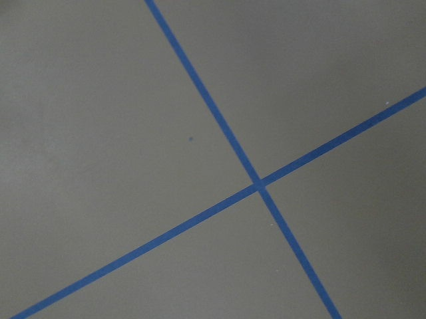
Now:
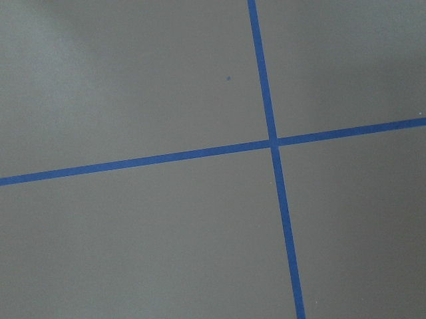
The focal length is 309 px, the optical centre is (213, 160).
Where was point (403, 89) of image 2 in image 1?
[362, 85]
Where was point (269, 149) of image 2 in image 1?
[257, 192]
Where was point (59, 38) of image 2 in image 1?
[13, 162]
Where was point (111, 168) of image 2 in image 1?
[114, 269]
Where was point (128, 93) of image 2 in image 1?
[101, 190]
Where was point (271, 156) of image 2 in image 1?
[262, 198]
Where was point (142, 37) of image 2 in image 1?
[93, 130]
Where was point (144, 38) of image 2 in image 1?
[95, 131]
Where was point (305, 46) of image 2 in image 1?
[253, 79]
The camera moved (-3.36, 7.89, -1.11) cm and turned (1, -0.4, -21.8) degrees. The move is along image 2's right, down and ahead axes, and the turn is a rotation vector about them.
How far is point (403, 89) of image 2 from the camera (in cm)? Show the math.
Same point in image 1: (362, 85)
Lens distortion: small
Without the rotation = (362, 85) rotated by (-1, 0.4, 21.8) degrees = (380, 151)
Disparity in y = 151 − 89 = 62 px
Pixels from centre = 151 − 160 = -9 px
Depth = (focal length × move down − pixels from centre × move ahead) / disparity = (309 × 7.89 − (-9) × (-1.11)) / 62 = (2438.01 − 9.99) / 62 = 2428.02 / 62 = 39.2 cm
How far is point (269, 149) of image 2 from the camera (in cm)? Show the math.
Same point in image 1: (257, 192)
Lens distortion: small
Without the rotation = (257, 192) rotated by (-1, 0.4, 21.8) degrees = (243, 212)
Disparity in y = 212 − 149 = 63 px
Pixels from centre = 212 − 160 = 52 px
Depth = (focal length × move down − pixels from centre × move ahead) / disparity = (309 × 7.89 − 52 × (-1.11)) / 63 = (2438.01 − (-57.72)) / 63 = 2495.73 / 63 = 39.6 cm
